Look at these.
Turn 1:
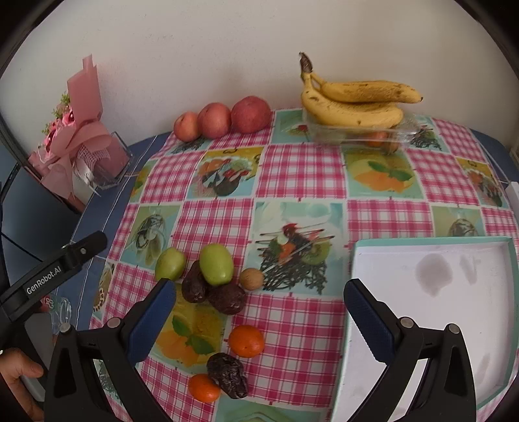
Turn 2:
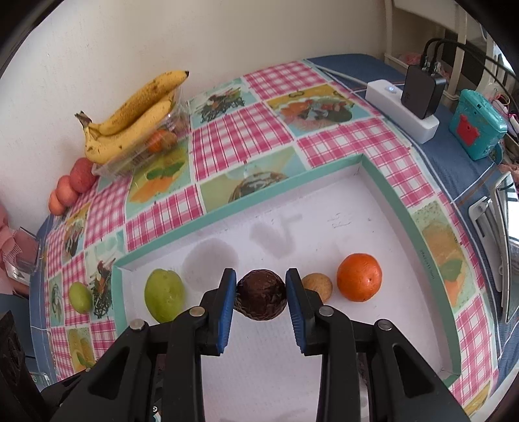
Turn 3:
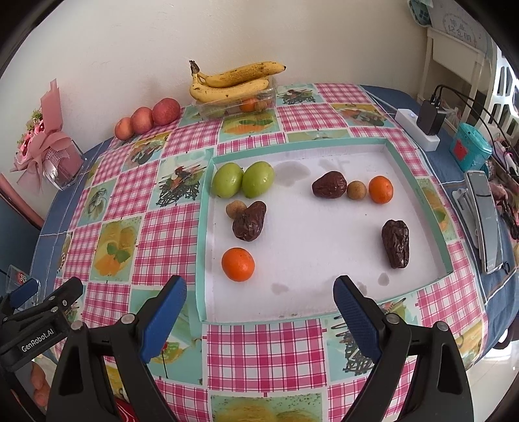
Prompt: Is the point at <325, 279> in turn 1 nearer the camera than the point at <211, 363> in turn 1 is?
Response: no

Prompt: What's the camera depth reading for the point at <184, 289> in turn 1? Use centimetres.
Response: roughly 20.3 centimetres

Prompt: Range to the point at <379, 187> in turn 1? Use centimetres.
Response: roughly 22.2 centimetres

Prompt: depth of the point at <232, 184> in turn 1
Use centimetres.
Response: roughly 28.7 centimetres

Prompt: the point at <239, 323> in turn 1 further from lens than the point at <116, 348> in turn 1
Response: yes

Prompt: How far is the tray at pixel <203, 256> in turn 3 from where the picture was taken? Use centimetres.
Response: roughly 21.5 centimetres

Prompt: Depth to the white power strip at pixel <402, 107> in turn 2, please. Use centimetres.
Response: roughly 17.1 centimetres

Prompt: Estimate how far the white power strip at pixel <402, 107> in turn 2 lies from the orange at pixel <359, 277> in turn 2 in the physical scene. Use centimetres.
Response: roughly 22.3 centimetres

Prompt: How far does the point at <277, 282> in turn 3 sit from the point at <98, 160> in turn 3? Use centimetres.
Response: roughly 58.2 centimetres

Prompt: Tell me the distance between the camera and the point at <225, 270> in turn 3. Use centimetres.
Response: roughly 19.3 centimetres

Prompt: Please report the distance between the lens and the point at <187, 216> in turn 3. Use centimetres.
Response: roughly 27.0 centimetres

